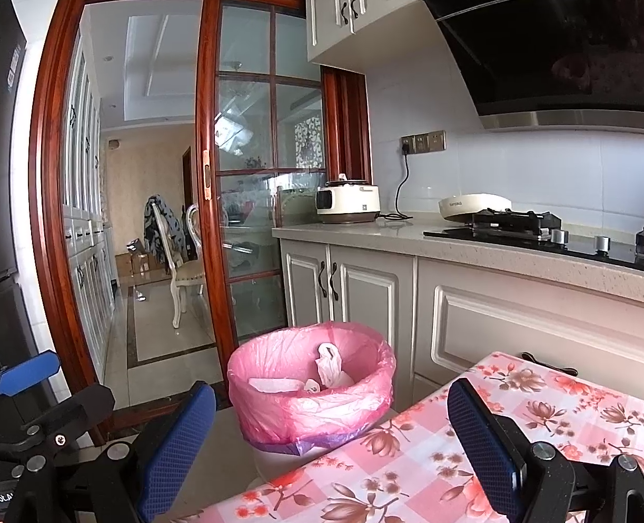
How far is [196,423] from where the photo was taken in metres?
0.095

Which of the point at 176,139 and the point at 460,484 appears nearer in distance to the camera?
the point at 460,484

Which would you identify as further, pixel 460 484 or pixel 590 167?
pixel 590 167

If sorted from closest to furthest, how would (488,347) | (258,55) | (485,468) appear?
(485,468) → (488,347) → (258,55)

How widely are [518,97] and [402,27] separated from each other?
0.537m

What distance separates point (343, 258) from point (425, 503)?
2.707ft

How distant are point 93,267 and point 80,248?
0.537 metres

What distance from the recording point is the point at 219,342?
4.761ft

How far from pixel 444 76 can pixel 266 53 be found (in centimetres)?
88.4

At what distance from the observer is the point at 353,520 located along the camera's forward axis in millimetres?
245

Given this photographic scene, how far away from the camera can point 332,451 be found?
370 mm

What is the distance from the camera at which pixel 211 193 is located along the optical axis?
1.349m

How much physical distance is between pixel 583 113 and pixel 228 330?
165.6 centimetres

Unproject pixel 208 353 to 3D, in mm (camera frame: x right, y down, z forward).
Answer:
(-768, 603, 2025)

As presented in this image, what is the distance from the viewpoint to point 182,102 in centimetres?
420.2

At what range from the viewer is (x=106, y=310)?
2.442m

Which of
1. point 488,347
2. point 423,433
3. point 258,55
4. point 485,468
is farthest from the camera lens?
point 258,55

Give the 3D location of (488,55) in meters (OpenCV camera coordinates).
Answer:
(0.523, -0.690, 0.797)

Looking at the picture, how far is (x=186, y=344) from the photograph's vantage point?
2194mm

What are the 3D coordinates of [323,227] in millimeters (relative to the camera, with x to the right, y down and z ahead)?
(6, -134, 1259)

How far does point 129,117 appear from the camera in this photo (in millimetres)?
3799

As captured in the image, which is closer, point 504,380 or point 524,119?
point 504,380

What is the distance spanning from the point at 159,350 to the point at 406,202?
1.924m
